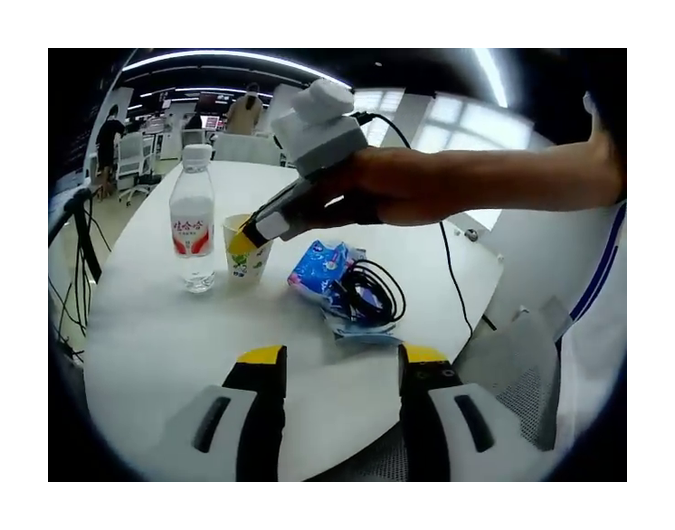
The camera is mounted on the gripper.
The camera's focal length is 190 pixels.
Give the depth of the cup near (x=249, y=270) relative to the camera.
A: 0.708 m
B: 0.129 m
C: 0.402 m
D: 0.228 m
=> D
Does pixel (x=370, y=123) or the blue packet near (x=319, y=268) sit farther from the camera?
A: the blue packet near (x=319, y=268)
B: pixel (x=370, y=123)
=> B
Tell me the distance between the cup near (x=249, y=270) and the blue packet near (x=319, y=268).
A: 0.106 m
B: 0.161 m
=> A
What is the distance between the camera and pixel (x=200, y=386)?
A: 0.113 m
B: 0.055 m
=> A
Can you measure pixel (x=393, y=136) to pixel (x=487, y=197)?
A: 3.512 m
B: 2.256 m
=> A
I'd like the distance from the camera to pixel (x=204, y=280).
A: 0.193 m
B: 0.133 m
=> A
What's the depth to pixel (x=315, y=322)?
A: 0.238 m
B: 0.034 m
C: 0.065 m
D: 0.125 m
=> A
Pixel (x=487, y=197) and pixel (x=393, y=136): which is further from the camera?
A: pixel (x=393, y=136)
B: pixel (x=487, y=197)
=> A
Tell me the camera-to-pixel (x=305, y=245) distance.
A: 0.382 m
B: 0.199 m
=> A
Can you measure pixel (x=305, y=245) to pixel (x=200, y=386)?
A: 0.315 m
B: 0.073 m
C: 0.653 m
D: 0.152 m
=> A
